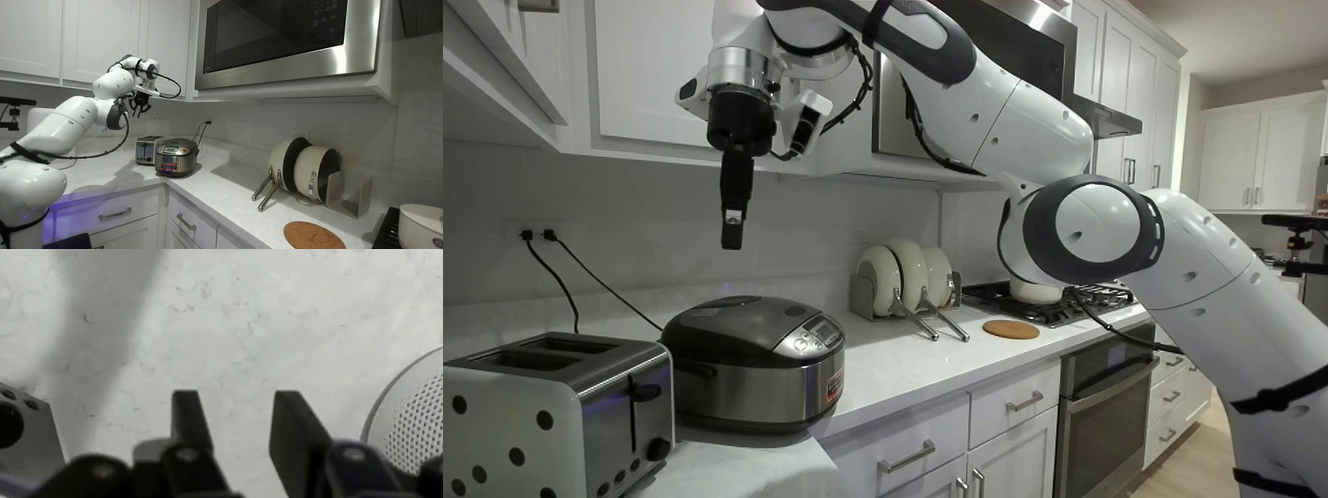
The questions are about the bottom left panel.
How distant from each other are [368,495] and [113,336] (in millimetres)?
428

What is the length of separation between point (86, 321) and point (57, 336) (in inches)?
1.11

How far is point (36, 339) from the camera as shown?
1.599ft

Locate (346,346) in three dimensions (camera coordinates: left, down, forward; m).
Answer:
(-0.126, -0.028, 0.623)

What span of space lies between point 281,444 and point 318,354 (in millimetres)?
454

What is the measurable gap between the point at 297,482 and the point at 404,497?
0.043m

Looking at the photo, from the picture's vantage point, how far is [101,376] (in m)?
0.528

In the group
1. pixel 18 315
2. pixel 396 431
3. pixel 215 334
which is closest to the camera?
pixel 18 315

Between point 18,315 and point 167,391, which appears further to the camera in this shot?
point 167,391

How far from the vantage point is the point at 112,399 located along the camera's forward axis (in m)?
0.542

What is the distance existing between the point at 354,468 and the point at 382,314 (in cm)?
52.0

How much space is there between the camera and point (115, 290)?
1.634 ft

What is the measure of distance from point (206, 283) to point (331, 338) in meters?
0.155

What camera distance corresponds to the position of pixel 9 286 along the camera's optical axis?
45.9cm

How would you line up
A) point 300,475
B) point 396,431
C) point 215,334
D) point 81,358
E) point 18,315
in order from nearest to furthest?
point 300,475 < point 18,315 < point 81,358 < point 215,334 < point 396,431

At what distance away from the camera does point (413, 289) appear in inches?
24.59

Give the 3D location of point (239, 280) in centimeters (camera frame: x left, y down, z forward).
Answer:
(-1.5, -8.6, 54.2)

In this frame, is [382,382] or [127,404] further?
[382,382]

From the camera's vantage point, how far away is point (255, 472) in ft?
2.134

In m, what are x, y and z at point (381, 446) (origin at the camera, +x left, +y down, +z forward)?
(-0.170, 0.079, 0.659)

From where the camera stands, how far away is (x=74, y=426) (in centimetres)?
53.8

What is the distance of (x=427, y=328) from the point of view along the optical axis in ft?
2.142

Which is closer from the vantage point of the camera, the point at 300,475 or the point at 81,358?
the point at 300,475
